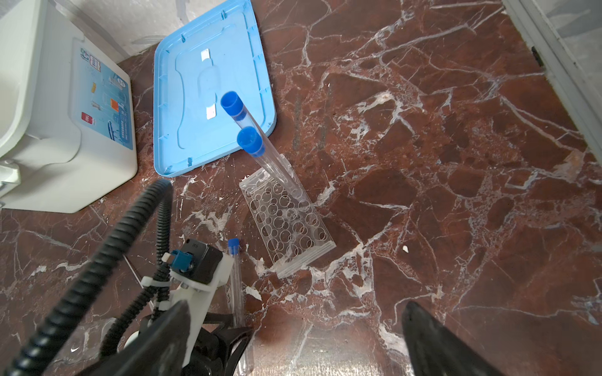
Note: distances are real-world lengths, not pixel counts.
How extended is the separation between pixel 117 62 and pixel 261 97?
0.529 metres

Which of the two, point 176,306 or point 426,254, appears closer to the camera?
point 176,306

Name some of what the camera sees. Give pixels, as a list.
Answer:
- clear gridded tube rack [286,221]

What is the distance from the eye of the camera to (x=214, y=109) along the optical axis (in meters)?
0.396

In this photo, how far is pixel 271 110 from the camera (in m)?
0.359

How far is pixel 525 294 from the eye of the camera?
208 mm

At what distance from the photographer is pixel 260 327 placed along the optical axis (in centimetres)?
27.6

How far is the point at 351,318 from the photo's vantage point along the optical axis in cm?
24.7

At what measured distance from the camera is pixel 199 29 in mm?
475

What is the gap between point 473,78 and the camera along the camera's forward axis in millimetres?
276

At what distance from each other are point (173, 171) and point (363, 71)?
0.364 metres

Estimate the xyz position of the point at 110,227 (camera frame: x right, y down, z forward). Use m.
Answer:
(-0.351, 0.069, 0.408)

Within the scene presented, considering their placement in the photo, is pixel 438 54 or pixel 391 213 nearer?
pixel 391 213

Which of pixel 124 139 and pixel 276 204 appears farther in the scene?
pixel 124 139

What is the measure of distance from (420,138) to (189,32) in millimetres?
525

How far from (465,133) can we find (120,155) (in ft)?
1.792

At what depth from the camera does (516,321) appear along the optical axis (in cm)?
20.5

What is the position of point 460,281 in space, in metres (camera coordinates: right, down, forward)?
(0.179, 0.092, 0.226)
